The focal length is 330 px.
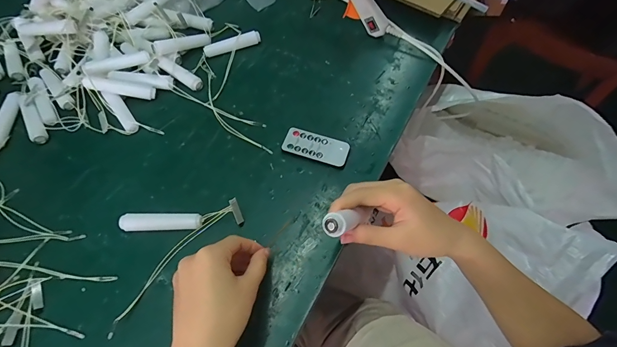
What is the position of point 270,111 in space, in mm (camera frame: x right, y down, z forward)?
(-54, -89, 468)

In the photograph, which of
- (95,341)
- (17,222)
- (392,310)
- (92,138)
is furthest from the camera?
(392,310)

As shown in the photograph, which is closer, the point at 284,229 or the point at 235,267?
the point at 235,267

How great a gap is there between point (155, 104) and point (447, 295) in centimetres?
59.1

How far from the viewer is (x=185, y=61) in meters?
0.520

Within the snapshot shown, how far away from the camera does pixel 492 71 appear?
1.460 m

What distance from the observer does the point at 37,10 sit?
525mm

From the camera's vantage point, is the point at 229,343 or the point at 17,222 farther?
the point at 17,222

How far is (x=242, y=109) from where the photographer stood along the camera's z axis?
471 millimetres

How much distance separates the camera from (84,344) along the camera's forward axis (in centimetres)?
32.9

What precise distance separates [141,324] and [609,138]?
70.2cm

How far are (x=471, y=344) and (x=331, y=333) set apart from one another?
0.243m

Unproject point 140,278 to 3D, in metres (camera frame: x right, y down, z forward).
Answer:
(-0.182, 0.114, 0.358)

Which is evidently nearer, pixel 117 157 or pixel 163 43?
pixel 117 157

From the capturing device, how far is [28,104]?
1.511ft

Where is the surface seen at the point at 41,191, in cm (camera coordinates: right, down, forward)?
(-33.4, 2.2, 41.0)

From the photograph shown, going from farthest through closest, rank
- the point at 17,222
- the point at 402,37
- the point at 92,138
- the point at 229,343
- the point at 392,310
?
the point at 392,310 > the point at 402,37 > the point at 92,138 > the point at 17,222 > the point at 229,343

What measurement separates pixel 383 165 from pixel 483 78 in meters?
1.404

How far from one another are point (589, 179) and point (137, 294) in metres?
0.822

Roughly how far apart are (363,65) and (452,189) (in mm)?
353

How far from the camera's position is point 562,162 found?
712 mm

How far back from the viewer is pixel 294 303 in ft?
1.130

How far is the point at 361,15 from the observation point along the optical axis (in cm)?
52.4
